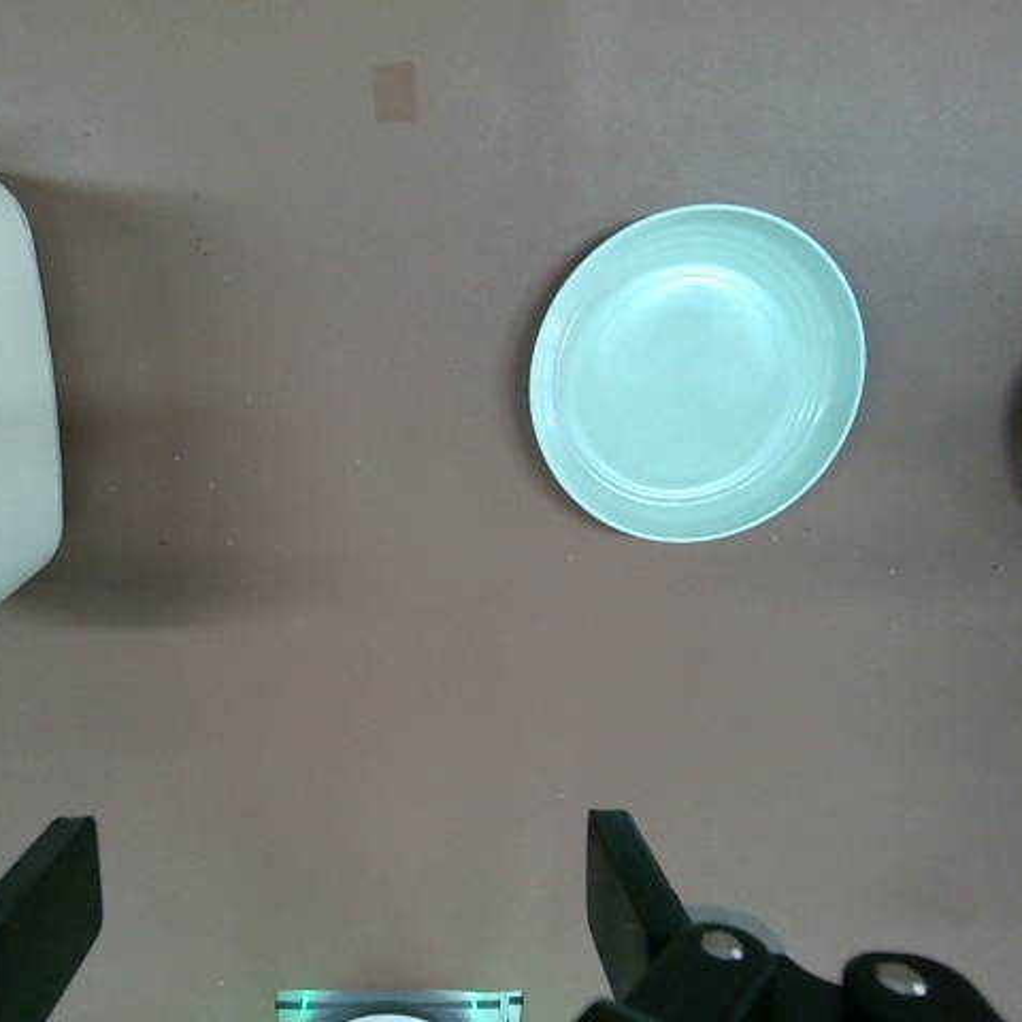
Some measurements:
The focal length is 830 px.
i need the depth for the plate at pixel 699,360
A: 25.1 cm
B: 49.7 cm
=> B: 49.7 cm
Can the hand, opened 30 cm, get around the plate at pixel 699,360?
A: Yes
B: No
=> A: Yes
